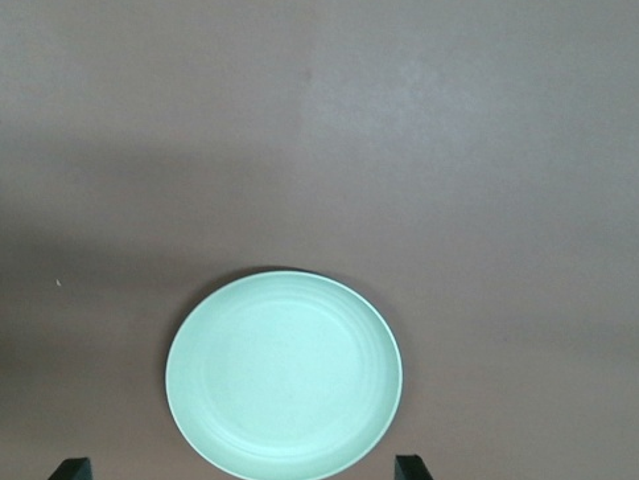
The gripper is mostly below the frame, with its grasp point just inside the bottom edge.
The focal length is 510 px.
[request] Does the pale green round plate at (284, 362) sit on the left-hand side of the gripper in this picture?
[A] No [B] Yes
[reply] [A]
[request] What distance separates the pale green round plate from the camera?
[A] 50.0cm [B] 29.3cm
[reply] [A]
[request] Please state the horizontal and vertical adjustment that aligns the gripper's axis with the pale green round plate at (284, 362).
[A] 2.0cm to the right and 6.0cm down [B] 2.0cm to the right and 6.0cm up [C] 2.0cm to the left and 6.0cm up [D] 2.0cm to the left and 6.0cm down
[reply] [A]
